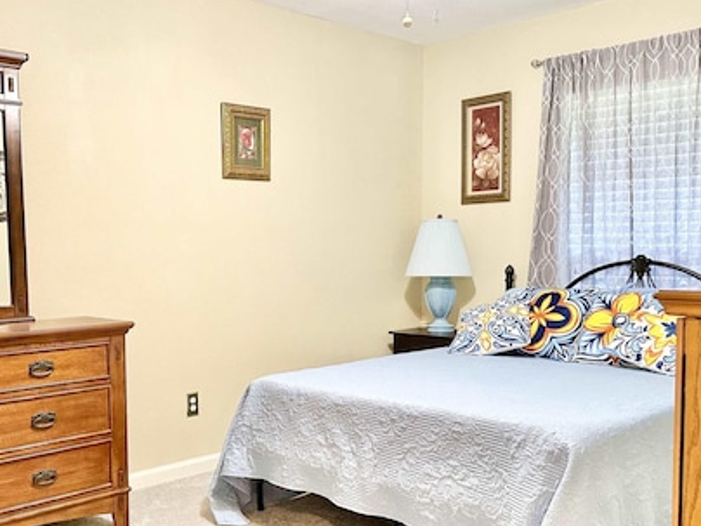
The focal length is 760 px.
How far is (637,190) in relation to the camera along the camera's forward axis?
4.24 m

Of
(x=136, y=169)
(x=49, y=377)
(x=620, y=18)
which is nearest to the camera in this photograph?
(x=49, y=377)

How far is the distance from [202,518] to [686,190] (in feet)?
9.55

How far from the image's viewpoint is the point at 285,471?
3088mm

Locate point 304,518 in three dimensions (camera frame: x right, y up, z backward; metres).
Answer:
(-0.20, -1.14, -3.30)

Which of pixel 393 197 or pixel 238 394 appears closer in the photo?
pixel 238 394

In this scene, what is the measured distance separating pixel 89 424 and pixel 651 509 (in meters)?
2.09

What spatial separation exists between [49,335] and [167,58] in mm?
1611

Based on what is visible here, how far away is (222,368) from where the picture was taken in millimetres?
4025

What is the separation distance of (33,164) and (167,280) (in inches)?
34.1

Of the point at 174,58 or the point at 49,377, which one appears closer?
the point at 49,377

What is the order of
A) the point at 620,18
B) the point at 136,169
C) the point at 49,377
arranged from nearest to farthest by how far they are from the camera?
the point at 49,377 < the point at 136,169 < the point at 620,18

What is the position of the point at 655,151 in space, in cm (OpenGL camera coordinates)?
(159, 57, -419)

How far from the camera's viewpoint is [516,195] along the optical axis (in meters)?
4.79

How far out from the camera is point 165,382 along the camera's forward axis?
3746mm

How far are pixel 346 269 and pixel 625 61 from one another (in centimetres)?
191

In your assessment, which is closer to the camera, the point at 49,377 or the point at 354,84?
the point at 49,377

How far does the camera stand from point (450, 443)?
2596mm

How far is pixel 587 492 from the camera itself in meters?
2.27

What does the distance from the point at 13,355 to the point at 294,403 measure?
1.13 meters

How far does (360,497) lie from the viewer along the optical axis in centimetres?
282

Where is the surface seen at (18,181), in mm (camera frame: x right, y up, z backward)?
(-1414, 349, -3128)

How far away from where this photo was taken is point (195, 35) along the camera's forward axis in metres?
3.88
